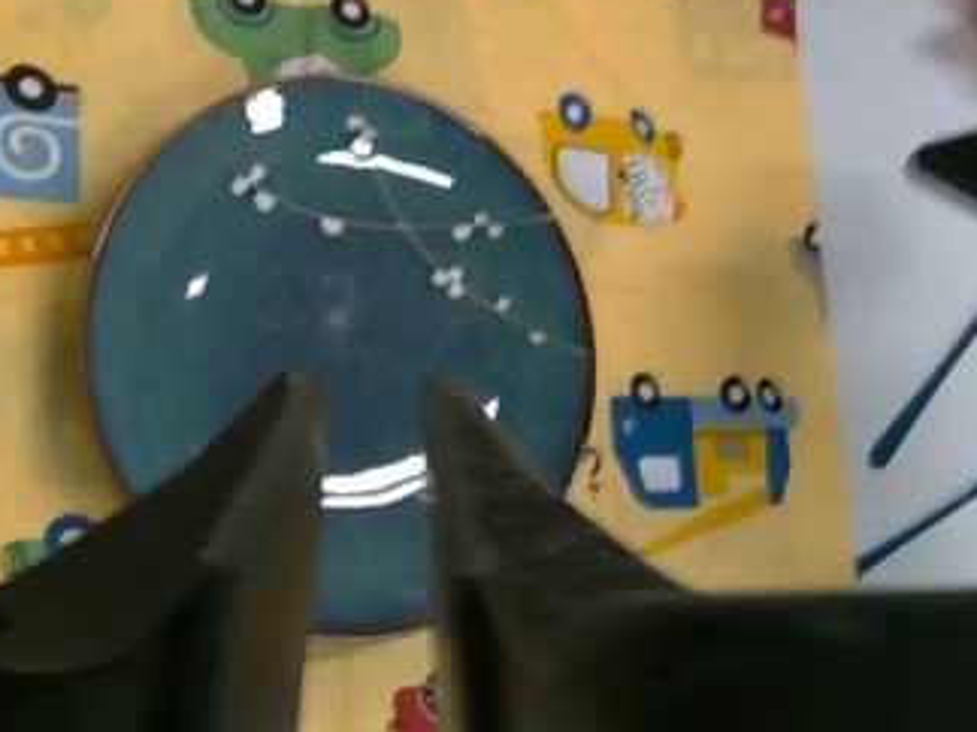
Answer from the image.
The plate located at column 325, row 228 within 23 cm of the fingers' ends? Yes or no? no
